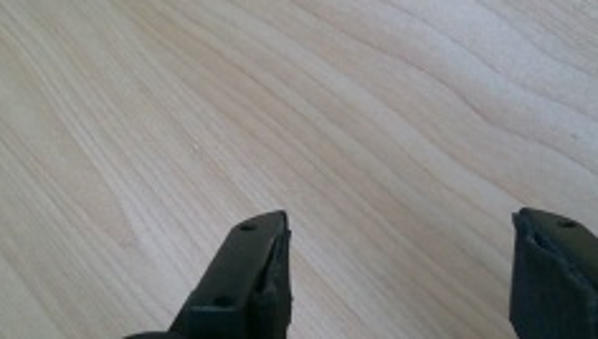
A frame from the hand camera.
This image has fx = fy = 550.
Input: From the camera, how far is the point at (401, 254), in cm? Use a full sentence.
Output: The estimated depth of the point at (401, 254) from the camera is 16.0 centimeters.
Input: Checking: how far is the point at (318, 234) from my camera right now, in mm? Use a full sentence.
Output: The estimated depth of the point at (318, 234) from the camera is 169 millimeters.
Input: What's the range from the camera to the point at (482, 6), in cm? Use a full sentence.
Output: Along the camera's viewing axis, the point at (482, 6) is 17.3 centimeters out.
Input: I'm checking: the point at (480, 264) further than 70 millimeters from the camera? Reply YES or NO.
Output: YES
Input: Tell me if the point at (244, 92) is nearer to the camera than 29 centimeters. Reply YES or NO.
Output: YES
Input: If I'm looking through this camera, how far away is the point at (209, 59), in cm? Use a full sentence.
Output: The point at (209, 59) sits 19.9 centimeters from the camera.
